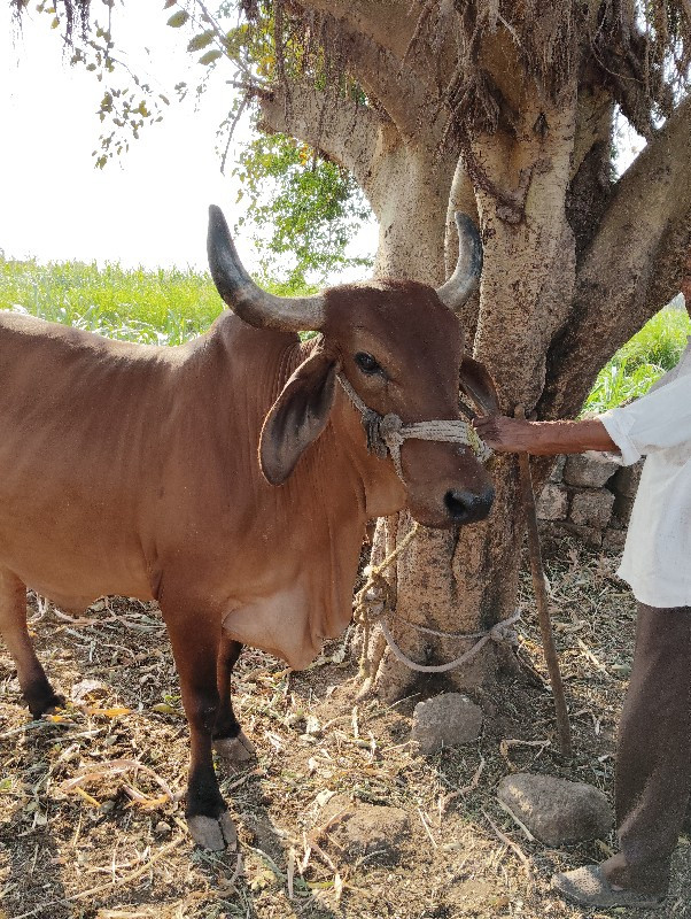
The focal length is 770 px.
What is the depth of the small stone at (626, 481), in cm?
513.7
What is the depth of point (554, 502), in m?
5.20
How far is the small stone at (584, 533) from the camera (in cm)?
526.6
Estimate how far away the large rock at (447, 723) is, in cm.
324.2
